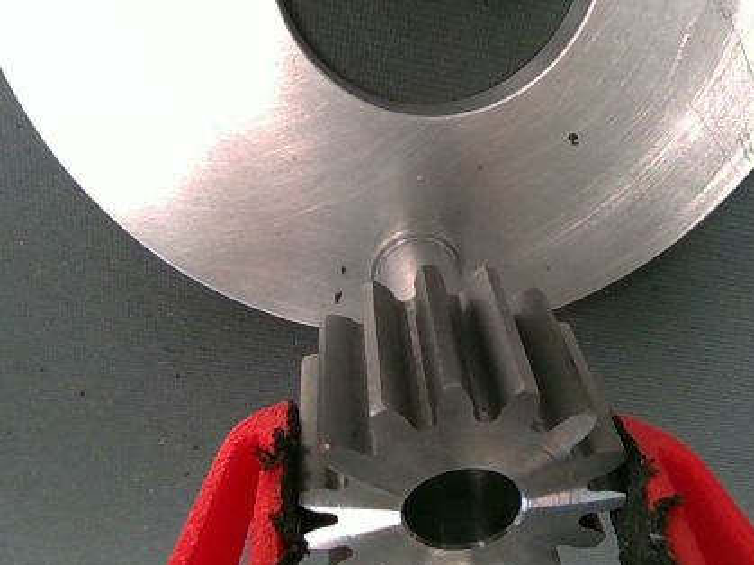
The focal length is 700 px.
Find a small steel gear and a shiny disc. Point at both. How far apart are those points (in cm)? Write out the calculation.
Small steel gear: at (448, 448), depth ~ 8.0 cm
Shiny disc: at (197, 98), depth ~ 10.9 cm
Difference across the image ~ 6.0 cm
Depth difference = 10.9 - 8.0 = 2.9 cm
Total distance = sqrt(difference across the image**2 + depth difference**2) = sqrt(6.0**2 + 2.9**2) = 6.7 cm
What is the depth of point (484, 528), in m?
0.089
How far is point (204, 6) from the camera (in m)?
0.103
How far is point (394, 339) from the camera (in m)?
0.087
